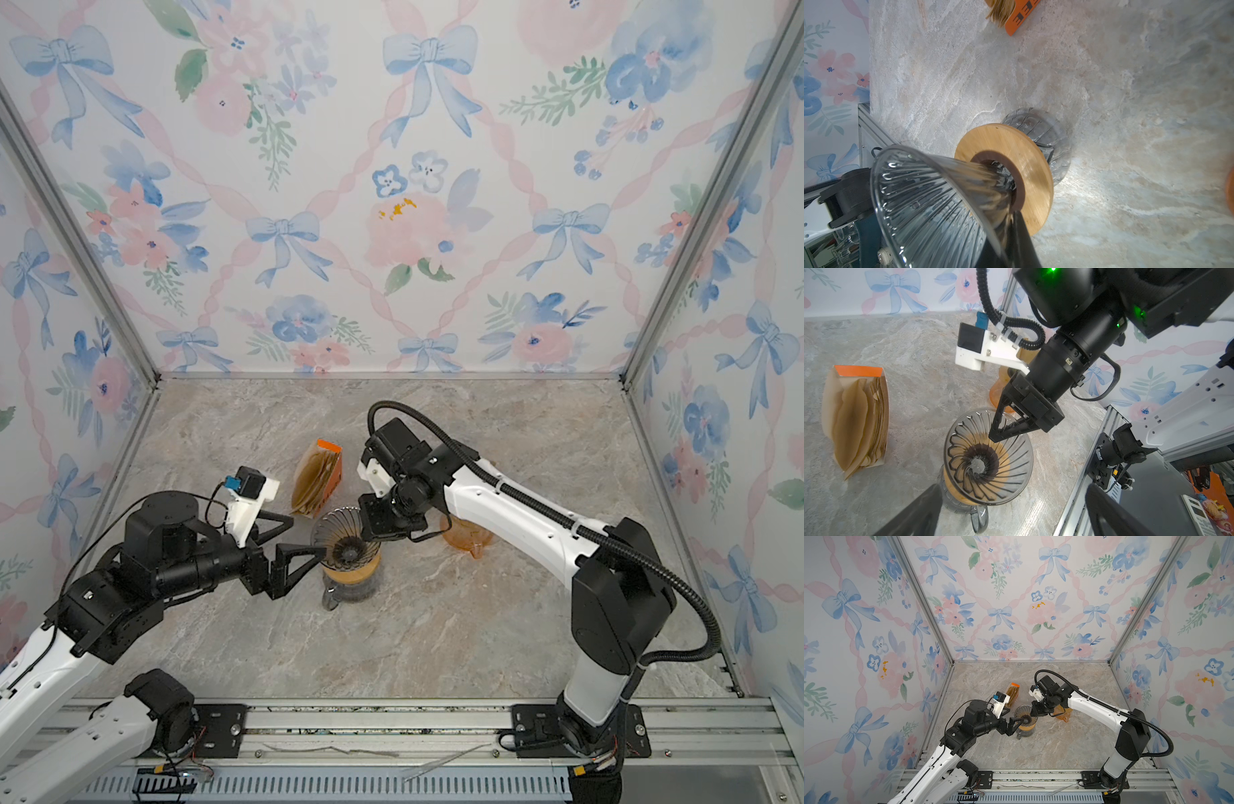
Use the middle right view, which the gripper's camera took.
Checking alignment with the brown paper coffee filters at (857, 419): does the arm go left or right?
Left
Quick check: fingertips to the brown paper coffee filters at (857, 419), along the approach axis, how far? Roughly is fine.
6 inches
